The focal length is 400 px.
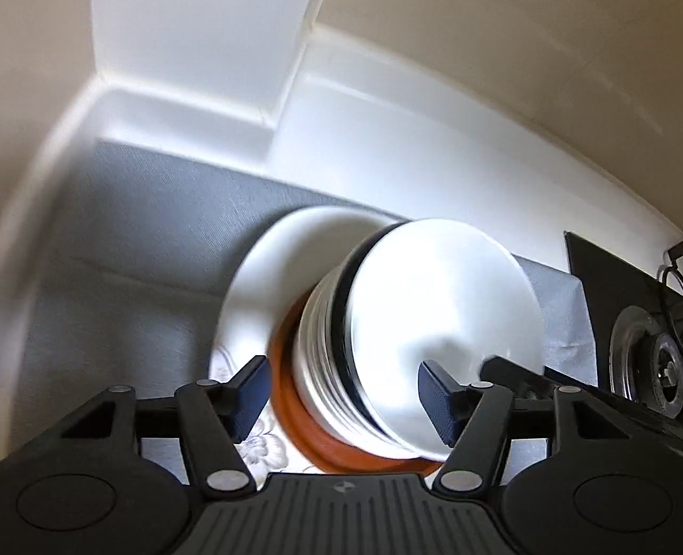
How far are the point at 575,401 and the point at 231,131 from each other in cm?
31.7

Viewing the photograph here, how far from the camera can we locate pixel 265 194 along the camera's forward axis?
1.005 ft

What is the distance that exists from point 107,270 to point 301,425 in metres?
0.167

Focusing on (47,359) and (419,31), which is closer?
(47,359)

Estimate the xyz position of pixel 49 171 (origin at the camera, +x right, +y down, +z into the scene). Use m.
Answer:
(-0.195, -0.070, 0.206)

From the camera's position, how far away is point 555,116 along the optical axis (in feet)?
1.390

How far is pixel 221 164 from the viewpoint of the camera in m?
0.302

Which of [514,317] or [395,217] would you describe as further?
[395,217]

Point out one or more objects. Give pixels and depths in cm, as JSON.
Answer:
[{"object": "white flowered plate", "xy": [264, 288], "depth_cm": 25.3}, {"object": "gas hob", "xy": [668, 372], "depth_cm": 37.3}, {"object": "grey mat", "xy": [127, 256], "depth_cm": 25.0}, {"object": "brown dish", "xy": [307, 426], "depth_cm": 21.2}]

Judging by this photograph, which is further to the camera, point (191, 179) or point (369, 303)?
point (191, 179)

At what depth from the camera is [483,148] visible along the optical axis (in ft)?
1.446

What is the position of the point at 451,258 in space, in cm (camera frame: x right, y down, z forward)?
(5.1, -0.9, 17.9)

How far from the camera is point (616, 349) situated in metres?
0.394

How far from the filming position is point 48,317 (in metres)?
0.215

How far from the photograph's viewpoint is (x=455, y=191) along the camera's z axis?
38.8 cm

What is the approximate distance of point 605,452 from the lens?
0.197 ft

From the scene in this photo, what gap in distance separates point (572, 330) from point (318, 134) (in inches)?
13.00

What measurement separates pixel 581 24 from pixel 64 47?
461 mm
